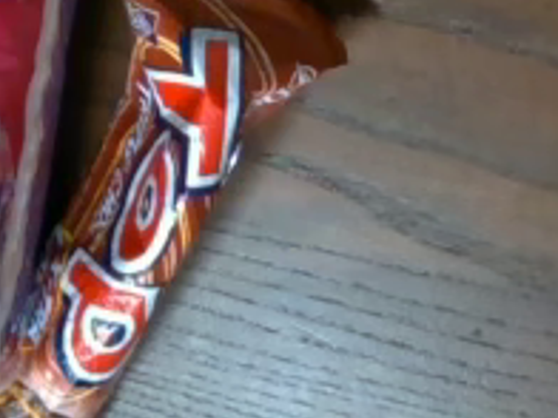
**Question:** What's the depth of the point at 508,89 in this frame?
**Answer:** The depth is 19.9 centimetres.

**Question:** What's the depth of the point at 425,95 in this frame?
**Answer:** It's about 20.4 centimetres away.

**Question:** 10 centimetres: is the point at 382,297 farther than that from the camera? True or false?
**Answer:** True.

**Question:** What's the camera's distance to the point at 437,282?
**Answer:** Approximately 21.4 centimetres.

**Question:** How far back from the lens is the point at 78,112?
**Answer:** The point at 78,112 sits about 22.5 centimetres away.

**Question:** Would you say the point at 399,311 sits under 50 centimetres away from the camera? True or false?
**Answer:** True.

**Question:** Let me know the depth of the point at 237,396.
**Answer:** The point at 237,396 sits about 23.5 centimetres away.

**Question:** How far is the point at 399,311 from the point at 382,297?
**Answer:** It comes to 0.5 centimetres.

